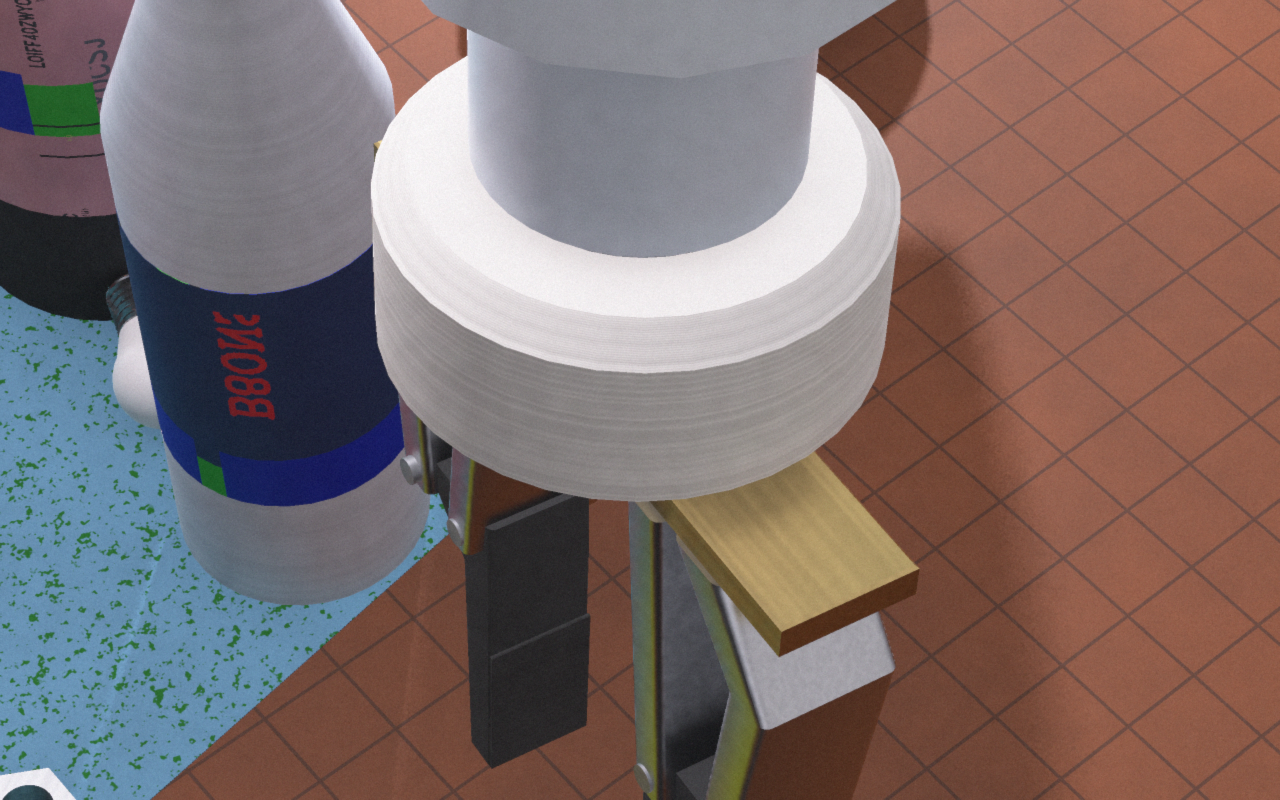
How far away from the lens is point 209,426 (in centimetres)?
69.4

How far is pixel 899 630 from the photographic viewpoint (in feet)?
2.430

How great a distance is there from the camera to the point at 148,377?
2.486ft

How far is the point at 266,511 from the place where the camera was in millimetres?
715

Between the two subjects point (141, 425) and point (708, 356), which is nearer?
point (708, 356)

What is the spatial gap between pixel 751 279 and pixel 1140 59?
0.471 metres

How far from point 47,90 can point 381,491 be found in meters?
0.119

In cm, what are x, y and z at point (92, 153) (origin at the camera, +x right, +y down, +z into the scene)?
(-12.8, -5.8, 74.7)

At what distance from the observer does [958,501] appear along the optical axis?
0.763 meters

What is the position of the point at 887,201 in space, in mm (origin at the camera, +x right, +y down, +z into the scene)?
(32, -26, 416)

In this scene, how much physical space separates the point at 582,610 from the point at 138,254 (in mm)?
185

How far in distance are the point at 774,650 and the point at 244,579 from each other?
350mm

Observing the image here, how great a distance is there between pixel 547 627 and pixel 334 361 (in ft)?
0.583

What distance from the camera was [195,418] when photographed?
0.695 m

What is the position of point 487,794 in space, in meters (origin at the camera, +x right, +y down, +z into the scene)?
(-0.034, 0.088, 0.715)

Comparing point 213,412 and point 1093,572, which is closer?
point 213,412

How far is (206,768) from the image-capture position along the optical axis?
0.719 metres

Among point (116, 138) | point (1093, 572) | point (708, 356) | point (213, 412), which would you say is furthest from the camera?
point (1093, 572)

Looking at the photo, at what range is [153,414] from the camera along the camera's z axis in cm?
76.1

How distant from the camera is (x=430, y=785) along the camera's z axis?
0.716 metres

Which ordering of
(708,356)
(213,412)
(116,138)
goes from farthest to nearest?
1. (213,412)
2. (116,138)
3. (708,356)

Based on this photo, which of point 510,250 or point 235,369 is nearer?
point 510,250

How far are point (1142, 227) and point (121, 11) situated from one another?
10.51 inches
